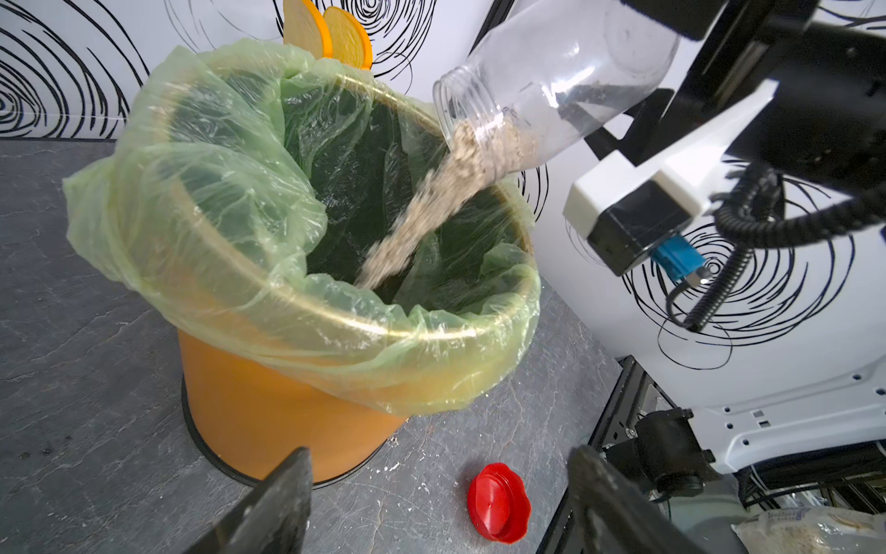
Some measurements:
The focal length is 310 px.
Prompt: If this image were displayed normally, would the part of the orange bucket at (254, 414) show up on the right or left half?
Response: left

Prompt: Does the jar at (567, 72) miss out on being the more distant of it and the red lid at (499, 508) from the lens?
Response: yes

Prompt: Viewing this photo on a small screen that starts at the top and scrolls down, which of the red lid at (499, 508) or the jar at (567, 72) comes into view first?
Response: the jar

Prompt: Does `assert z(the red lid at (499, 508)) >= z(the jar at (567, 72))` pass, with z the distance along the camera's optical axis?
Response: yes

